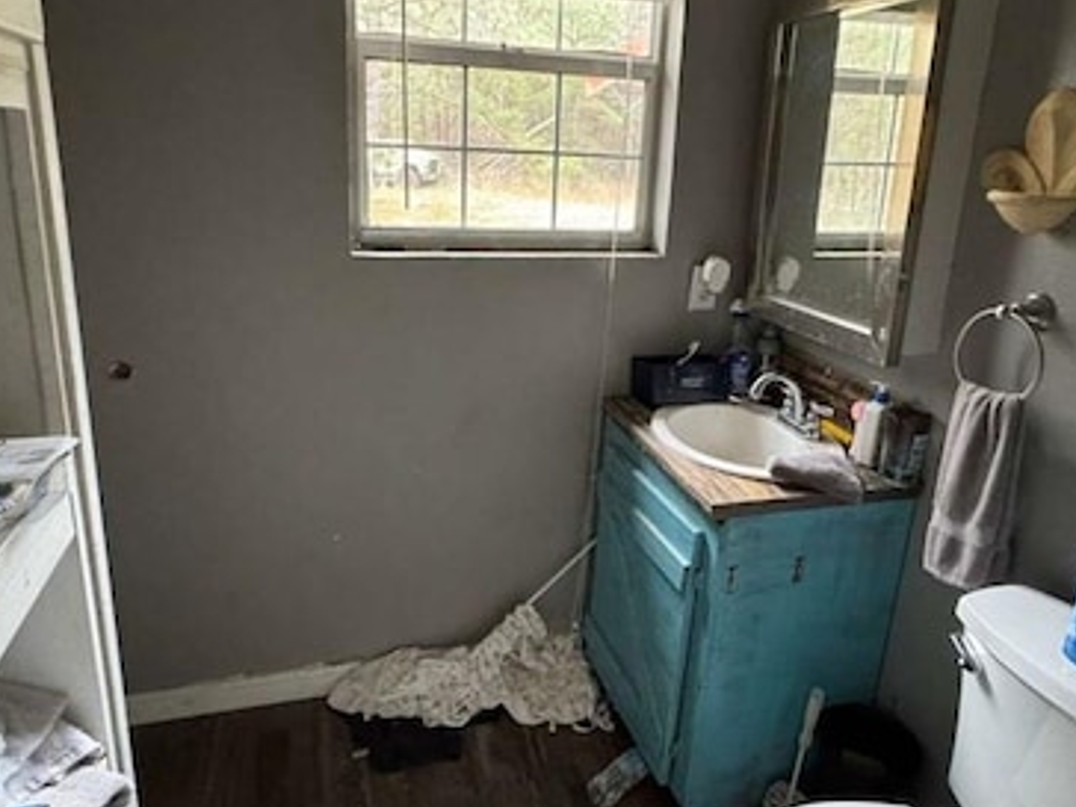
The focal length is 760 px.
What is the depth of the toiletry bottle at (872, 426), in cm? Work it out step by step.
Opposite edges: (878, 384), (862, 467)
Actual size ≈ 18.0 cm
Apparent size = sqrt((878 - 862)^2 + (467 - 384)^2) = 85 px
Distance from the camera = focal length * actual size / apparent size = 760 * 18.0 / 85 = 160.9 cm
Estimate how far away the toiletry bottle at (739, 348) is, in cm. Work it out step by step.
Opposite edges: (741, 300), (738, 398)
Actual size ≈ 25.9 cm
Apparent size = sqrt((741 - 738)^2 + (398 - 300)^2) = 98 px
Distance from the camera = focal length * actual size / apparent size = 760 * 25.9 / 98 = 200.9 cm
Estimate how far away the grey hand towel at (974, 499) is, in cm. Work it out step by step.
Opposite edges: (997, 390), (959, 590)
Actual size ≈ 35.8 cm
Apparent size = sqrt((997 - 959)^2 + (590 - 390)^2) = 204 px
Distance from the camera = focal length * actual size / apparent size = 760 * 35.8 / 204 = 133.4 cm
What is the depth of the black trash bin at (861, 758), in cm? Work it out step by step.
Opposite edges: (804, 762), (924, 762)
Actual size ≈ 25.6 cm
Apparent size = 924 - 804 = 120 px
Distance from the camera = focal length * actual size / apparent size = 760 * 25.6 / 120 = 162.1 cm
